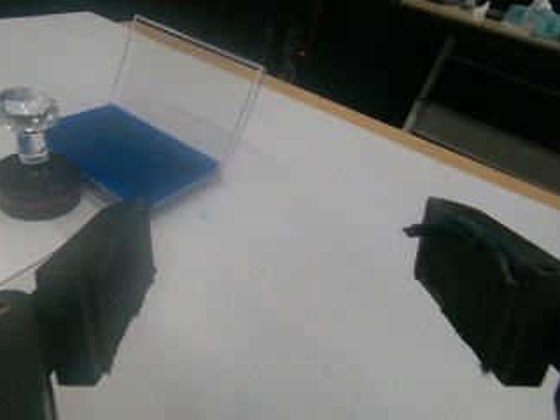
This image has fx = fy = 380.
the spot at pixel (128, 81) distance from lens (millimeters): 337
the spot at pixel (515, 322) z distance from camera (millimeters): 72
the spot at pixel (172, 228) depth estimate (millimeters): 258
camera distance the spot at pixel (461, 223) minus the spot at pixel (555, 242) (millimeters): -279
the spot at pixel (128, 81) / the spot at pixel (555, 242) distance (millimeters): 419
